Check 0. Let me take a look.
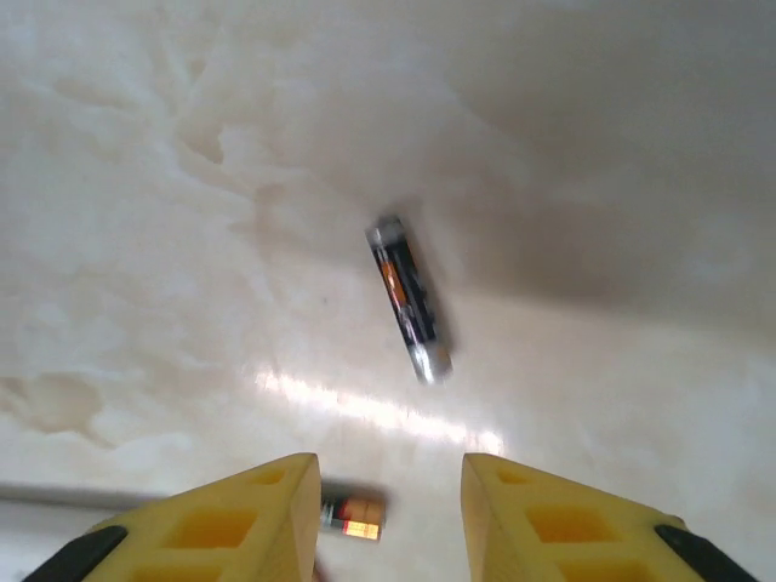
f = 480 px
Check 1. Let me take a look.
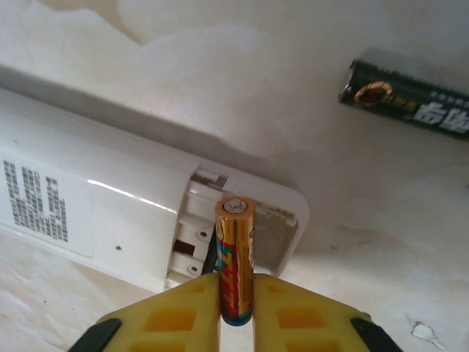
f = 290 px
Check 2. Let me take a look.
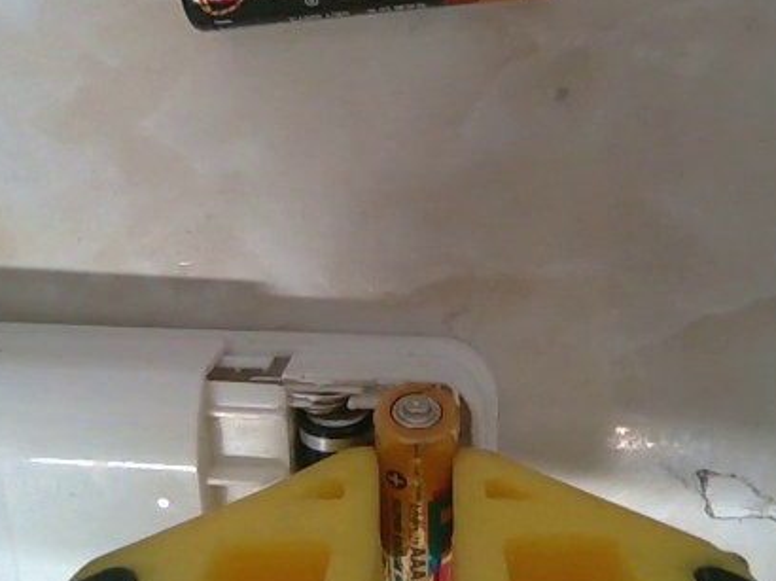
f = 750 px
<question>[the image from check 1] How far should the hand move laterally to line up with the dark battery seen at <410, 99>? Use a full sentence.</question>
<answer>I need to move sideways to line up with the dark battery seen at <410, 99>, and the move is 38 millimetres right.</answer>
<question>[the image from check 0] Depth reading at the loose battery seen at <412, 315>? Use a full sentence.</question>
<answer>Looking through the camera, the loose battery seen at <412, 315> is about 120 millimetres away.</answer>
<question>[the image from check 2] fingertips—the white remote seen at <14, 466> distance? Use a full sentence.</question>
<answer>The distance from the fingertips to the white remote seen at <14, 466> is 51 millimetres.</answer>
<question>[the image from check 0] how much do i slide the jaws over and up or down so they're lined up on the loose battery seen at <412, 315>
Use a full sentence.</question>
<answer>Lining the jaws up with the loose battery seen at <412, 315> requires a translation of 5 millimetres right and 16 millimetres up.</answer>
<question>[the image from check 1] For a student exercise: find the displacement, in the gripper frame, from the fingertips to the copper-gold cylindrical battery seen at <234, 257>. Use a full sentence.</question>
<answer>Relative to the gripper's fingertips, the copper-gold cylindrical battery seen at <234, 257> is positioned 1 millimetre left, 22 millimetres up and 10 millimetres back.</answer>
